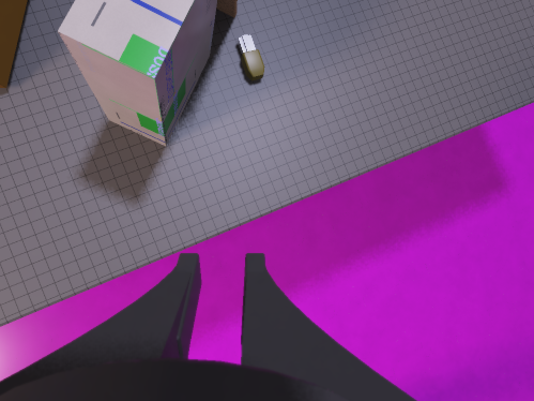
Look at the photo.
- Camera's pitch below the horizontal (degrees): 76°
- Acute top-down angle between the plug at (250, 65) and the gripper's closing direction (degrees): 70°
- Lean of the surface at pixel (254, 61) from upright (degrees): 90°
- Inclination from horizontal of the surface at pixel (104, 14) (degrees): 0°
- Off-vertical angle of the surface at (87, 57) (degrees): 0°
